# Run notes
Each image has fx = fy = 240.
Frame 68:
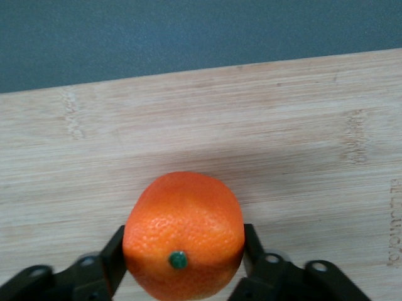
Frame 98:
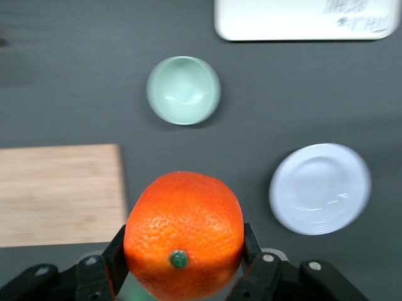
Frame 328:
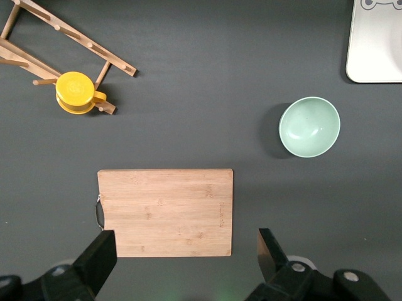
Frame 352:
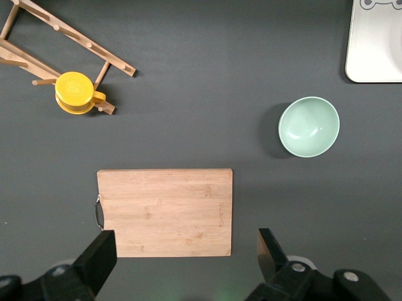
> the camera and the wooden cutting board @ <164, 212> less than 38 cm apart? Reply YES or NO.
NO
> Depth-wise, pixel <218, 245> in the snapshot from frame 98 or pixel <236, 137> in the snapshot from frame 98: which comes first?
pixel <218, 245> in the snapshot from frame 98
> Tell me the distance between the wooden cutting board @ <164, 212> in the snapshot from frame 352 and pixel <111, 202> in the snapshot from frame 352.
13.4 cm
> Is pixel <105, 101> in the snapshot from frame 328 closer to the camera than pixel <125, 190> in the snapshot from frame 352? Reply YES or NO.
YES
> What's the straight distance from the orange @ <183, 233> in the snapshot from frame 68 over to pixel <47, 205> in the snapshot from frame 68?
11.4 cm
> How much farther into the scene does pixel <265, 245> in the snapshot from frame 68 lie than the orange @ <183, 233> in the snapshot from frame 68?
6.1 cm
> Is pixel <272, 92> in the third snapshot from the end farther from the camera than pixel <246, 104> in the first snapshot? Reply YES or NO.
YES
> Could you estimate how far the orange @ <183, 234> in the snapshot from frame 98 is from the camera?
11.6 cm
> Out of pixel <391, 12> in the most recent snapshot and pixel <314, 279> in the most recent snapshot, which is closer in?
pixel <314, 279> in the most recent snapshot
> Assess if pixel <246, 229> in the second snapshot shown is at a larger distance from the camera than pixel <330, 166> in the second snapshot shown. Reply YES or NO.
NO
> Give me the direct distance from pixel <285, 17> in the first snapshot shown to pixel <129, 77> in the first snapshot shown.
11.1 cm
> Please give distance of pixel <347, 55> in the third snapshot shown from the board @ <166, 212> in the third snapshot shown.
56.7 cm
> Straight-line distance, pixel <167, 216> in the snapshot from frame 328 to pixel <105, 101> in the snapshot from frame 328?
31.4 cm
